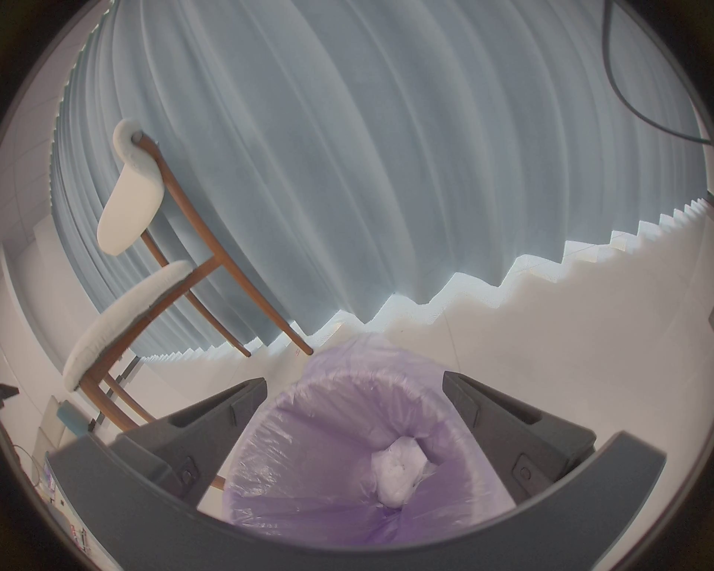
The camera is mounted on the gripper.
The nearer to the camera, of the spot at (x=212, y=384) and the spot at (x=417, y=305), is the spot at (x=417, y=305).
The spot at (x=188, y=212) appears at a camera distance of 31.6 centimeters.
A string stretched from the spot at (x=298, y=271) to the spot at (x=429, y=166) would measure 42.5 centimeters.
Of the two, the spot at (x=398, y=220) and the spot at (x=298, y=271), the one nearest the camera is the spot at (x=398, y=220).
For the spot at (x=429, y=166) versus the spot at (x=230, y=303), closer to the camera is the spot at (x=429, y=166).
